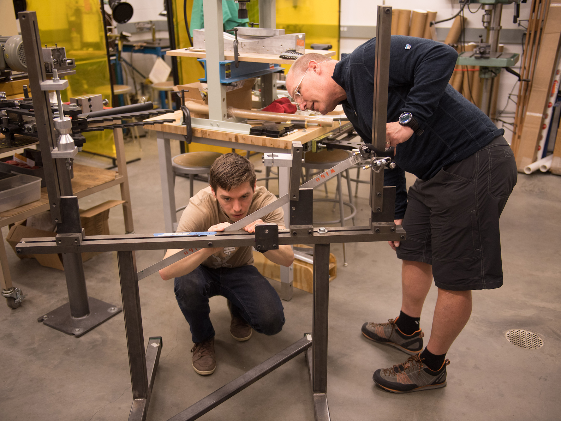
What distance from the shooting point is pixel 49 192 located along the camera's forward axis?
1.32 metres

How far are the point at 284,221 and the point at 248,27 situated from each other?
40.9 inches

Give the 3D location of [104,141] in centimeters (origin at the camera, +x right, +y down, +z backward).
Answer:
(-158, -61, -428)

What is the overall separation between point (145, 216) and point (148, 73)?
318 cm

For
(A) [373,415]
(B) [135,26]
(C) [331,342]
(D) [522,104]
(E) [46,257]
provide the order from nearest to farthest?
1. (A) [373,415]
2. (C) [331,342]
3. (E) [46,257]
4. (D) [522,104]
5. (B) [135,26]

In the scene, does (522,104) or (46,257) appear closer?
(46,257)

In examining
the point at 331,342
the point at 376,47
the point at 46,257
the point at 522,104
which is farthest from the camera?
the point at 522,104

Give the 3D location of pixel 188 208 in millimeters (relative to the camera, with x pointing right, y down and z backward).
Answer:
(-341, -8, -1781)

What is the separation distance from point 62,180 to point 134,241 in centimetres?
27

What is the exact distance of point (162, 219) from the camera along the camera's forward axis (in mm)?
3279

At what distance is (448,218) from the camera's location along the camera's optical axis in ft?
5.28

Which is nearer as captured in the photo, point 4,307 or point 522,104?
point 4,307

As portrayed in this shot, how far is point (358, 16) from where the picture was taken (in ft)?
15.2

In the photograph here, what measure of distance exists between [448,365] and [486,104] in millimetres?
2838

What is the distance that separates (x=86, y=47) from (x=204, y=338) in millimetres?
3037

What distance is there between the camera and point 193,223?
1727 millimetres

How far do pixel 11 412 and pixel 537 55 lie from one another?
13.9 ft

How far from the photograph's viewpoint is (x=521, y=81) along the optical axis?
3.96m

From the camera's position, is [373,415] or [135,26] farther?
[135,26]

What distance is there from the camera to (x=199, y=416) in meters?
1.64

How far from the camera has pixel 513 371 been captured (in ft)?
6.41

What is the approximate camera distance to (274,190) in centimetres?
384

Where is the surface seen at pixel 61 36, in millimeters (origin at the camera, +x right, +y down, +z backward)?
(-1787, -1416, -3885)
